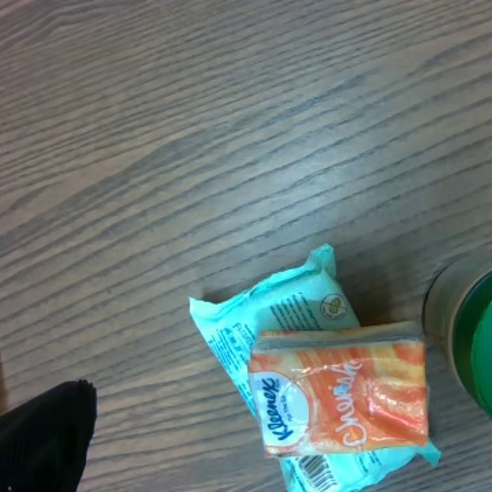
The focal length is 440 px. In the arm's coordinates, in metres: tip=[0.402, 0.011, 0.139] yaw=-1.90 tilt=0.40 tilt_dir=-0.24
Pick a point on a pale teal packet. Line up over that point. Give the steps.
Pale teal packet: pixel (295, 301)
Where the gripper would land: (318, 312)
Offset right in the image ≈ -0.010 m
Offset up in the image ≈ 0.005 m
Image right, in the arm's axes = (cos(yaw), sin(yaw)) = (cos(-1.90), sin(-1.90)) = (-0.323, -0.946)
Image up, in the arm's axes = (-sin(yaw), cos(yaw)) = (0.946, -0.323)
Move = offset right × image right + offset up × image up = -0.010 × (-0.323, -0.946) + 0.005 × (0.946, -0.323) = (0.008, 0.008) m
Target = tip + move = (0.402, 0.011) + (0.008, 0.008) = (0.410, 0.019) m
Length of the move = √(0.008² + 0.008²) = 0.011 m
Lined up before moving (within 0.02 m)? 0.011 < 0.02, so yes
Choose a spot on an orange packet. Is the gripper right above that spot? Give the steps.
Orange packet: pixel (335, 380)
Where the gripper would land: (318, 312)
Offset right in the image ≈ 0.008 m
Offset up in the image ≈ -0.026 m
Image right, in the arm's axes = (cos(yaw), sin(yaw)) = (cos(-1.90), sin(-1.90)) = (-0.323, -0.946)
Image up, in the arm's axes = (-sin(yaw), cos(yaw)) = (0.946, -0.323)
Move = offset right × image right + offset up × image up = 0.008 × (-0.323, -0.946) + (-0.026) × (0.946, -0.323) = (-0.027, 0.001) m
Target = tip + move = (0.402, 0.011) + (-0.027, 0.001) = (0.375, 0.012) m
Length of the move = √((-0.027)² + 0.001²) = 0.027 m
Lined up (within 0.02 m)? 0.027 ≥ 0.02, so no
